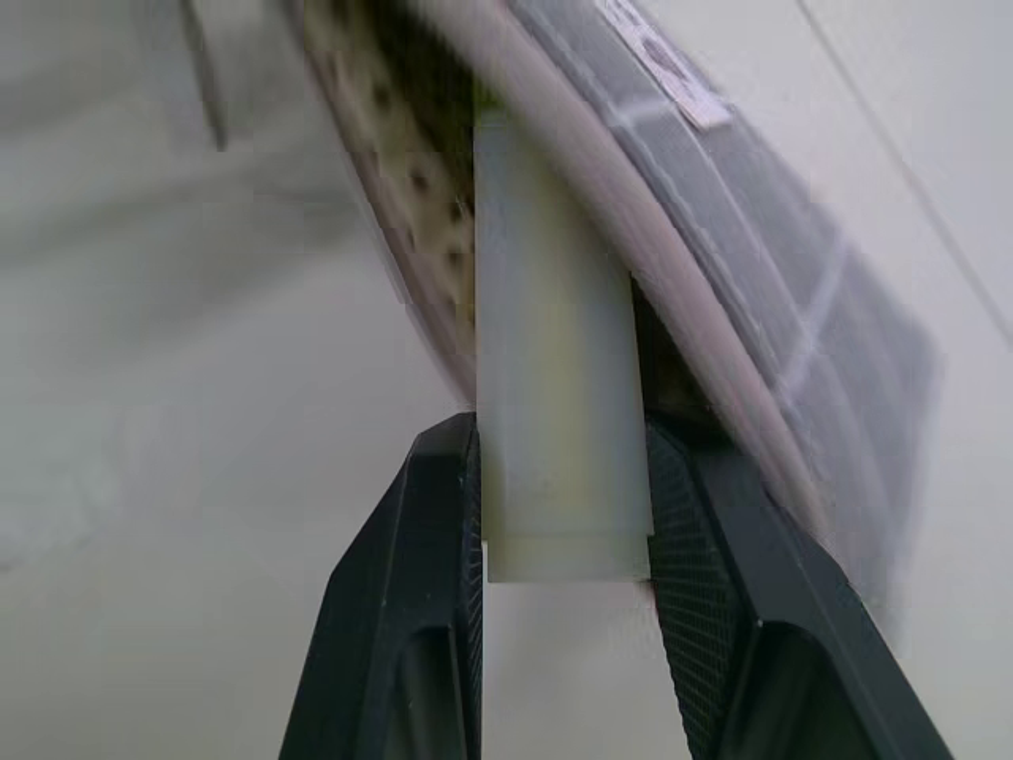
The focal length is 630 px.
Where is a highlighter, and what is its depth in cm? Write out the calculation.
Location: (557, 412)
Edge pixels: (476, 334), (635, 327)
Size in pixels = sqrt((635 - 476)**2 + (334 - 327)**2) = 159 px
Real size ~ 2.2 cm
Depth = focal length * real size / size in pixels = 630 * 2.2 / 159 = 8.7 cm
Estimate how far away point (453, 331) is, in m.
0.100
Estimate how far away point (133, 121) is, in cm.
13.7
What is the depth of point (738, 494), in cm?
6.9
